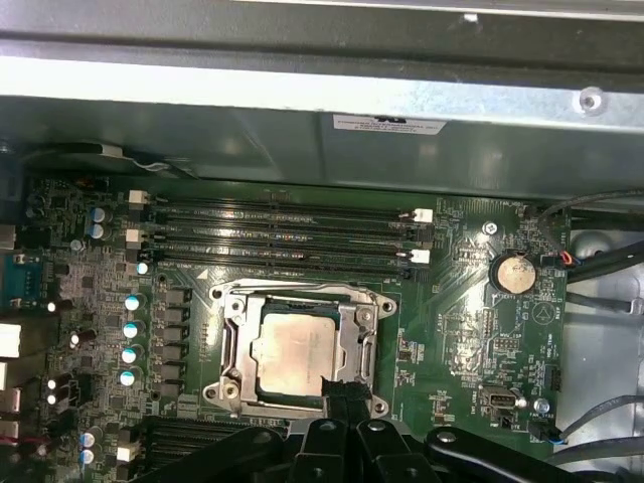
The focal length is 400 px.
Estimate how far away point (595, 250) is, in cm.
23.2
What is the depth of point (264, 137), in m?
0.143
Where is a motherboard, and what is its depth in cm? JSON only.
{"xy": [202, 304], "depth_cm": 22.6}
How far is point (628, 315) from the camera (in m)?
0.232
